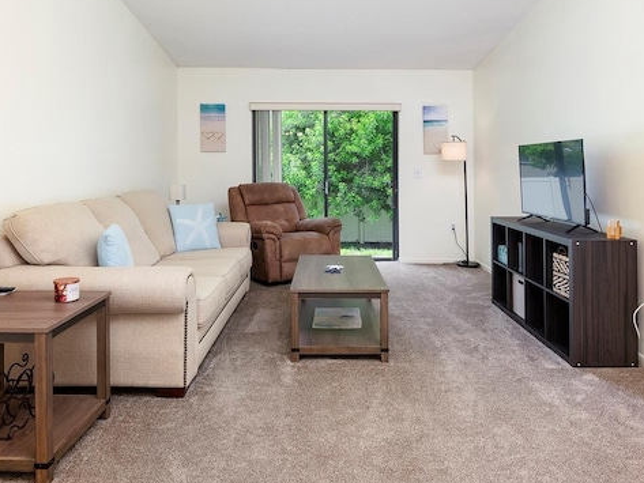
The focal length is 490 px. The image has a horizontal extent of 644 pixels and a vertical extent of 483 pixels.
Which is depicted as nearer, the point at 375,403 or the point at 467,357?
the point at 375,403

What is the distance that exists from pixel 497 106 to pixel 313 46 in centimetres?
195

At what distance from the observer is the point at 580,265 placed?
244 centimetres

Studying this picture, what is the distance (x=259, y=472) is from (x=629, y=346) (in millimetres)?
1983

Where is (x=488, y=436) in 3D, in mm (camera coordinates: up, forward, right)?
(-716, 1816, 613)

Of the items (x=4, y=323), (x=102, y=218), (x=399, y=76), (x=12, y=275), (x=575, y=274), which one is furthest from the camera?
(x=399, y=76)

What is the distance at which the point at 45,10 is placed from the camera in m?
2.65

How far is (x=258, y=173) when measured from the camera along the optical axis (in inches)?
236

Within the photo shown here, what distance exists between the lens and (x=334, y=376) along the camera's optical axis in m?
2.43

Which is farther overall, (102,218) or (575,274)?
(102,218)

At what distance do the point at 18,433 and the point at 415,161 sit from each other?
4964 millimetres

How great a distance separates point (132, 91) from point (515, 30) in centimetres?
335

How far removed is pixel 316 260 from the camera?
142 inches

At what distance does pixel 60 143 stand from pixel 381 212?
4.04 meters

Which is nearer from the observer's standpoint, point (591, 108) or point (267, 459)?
point (267, 459)

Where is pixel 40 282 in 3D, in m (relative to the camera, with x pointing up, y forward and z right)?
(-0.16, 2.04, -1.14)

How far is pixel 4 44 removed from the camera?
2300 mm

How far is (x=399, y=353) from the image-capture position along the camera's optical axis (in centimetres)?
274

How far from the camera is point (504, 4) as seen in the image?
12.3 feet

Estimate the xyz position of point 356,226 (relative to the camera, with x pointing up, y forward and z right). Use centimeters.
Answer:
(20, 626, 44)

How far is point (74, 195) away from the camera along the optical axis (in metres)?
3.06

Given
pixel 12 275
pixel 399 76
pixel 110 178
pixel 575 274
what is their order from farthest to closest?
pixel 399 76 → pixel 110 178 → pixel 575 274 → pixel 12 275

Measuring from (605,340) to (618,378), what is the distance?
0.69ft
